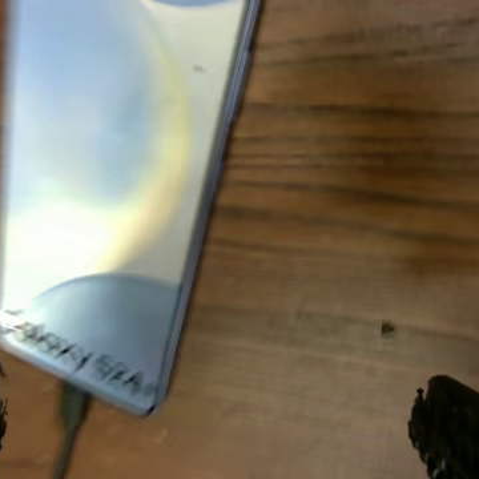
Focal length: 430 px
Lining up the fingers on the phone near x=127, y=67 means moving them 3 cm left and 6 cm up.
The phone near x=127, y=67 lies ahead of the gripper tips, along the gripper axis, by 6 cm.
